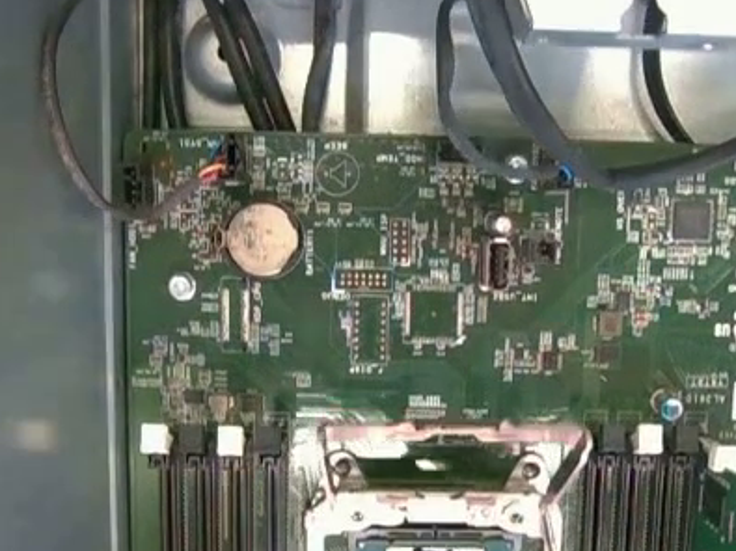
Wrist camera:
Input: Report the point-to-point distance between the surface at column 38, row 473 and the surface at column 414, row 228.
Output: 11.5 cm.
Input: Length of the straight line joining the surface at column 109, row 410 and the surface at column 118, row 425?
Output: 0.6 cm.
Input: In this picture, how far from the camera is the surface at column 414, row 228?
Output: 21.3 cm.
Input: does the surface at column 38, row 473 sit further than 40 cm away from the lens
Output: No.
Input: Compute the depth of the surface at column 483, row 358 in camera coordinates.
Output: 21.5 cm.
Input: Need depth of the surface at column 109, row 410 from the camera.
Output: 21.4 cm.
